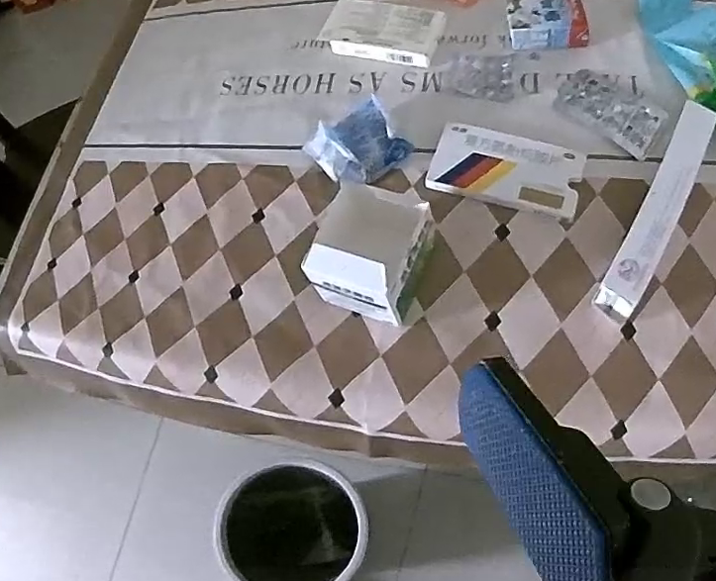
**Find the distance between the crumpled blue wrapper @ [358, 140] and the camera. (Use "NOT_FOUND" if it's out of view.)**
approximately 60.2 cm

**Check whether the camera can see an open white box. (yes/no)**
yes

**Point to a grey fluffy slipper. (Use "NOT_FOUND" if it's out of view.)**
NOT_FOUND

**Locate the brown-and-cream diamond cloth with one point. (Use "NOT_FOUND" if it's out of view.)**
[209, 308]

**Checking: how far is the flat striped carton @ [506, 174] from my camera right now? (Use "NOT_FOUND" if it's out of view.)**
approximately 58.1 cm

